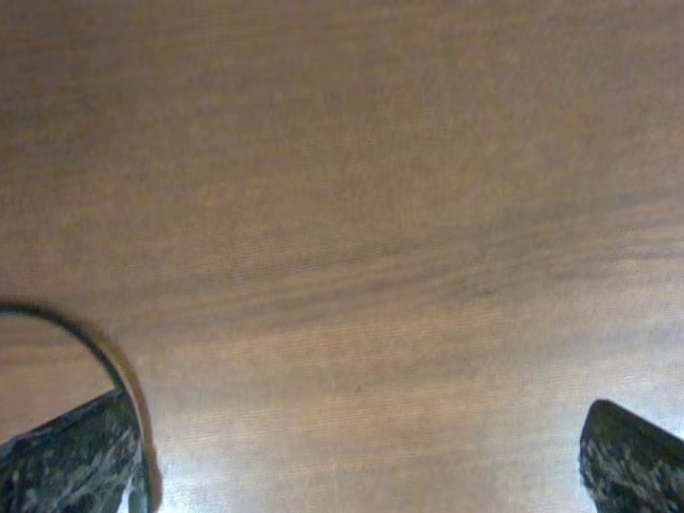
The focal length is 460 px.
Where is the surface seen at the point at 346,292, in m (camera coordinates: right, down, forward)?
(0.004, 0.024, 0.308)

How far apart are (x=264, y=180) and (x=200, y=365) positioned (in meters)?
0.13

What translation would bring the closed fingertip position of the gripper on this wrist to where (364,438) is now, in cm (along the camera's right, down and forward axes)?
(1.0, 8.8, 21.5)

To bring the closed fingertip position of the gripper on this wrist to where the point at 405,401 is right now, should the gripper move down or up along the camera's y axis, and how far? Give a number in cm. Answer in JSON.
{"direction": "down", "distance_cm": 6.3}

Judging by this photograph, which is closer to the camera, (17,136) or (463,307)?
(463,307)

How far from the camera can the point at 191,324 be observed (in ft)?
1.04

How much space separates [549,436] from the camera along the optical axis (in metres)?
0.30

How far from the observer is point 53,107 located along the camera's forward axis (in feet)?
1.05

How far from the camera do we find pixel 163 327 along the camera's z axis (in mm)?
320

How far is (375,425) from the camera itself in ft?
1.02

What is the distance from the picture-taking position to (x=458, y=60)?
29.5cm

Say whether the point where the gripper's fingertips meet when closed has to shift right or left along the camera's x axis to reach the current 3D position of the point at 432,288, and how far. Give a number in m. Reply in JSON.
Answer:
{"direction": "right", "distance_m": 0.055}

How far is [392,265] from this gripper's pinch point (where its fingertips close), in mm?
213

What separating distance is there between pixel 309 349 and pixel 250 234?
8.7 centimetres

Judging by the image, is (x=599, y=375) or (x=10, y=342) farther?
(x=10, y=342)

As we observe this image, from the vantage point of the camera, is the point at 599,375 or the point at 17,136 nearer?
the point at 599,375

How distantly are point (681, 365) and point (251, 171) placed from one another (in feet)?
1.02

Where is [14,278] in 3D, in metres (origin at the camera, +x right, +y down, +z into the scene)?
(-0.224, 0.015, 0.328)

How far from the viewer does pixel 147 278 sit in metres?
0.32

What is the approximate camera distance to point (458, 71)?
0.970ft

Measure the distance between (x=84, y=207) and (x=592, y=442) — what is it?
33.0 cm

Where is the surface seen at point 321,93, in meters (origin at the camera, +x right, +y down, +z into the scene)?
(-0.013, -0.107, 0.304)

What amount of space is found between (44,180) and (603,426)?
356 mm

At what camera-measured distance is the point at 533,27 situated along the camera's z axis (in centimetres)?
29.0

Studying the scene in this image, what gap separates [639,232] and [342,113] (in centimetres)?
20.9
